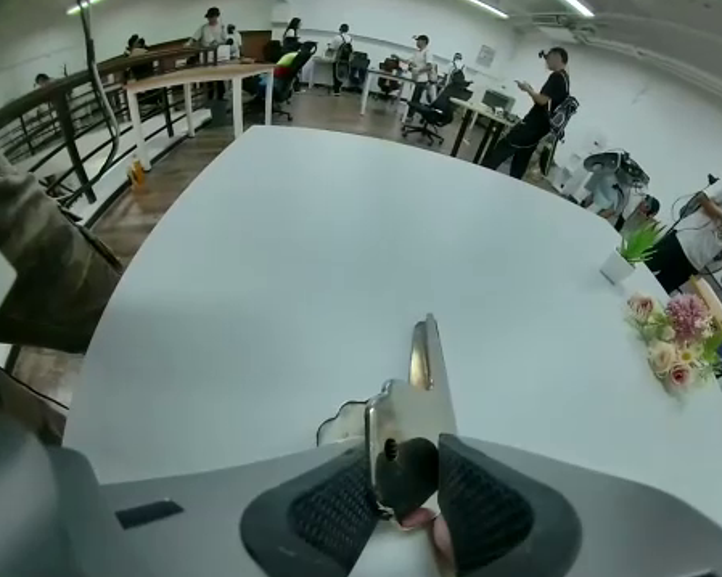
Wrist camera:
Where in the image can you see the small green plant? Answer in JSON.
=> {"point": [635, 245]}
Find the distance between the spot at <386, 293> and the camera. Answer in millimeters. Answer in JSON.
=> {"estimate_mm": 193}
Where along the depth axis is the spot at <335, 261>, counting from the camera? Answer in millimeters. Answer in JSON.
=> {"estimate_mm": 209}
Locate a white table and estimate the distance from the camera (millimeters). Answer in JSON.
=> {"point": [296, 241], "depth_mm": 219}
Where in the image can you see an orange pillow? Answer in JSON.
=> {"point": null}
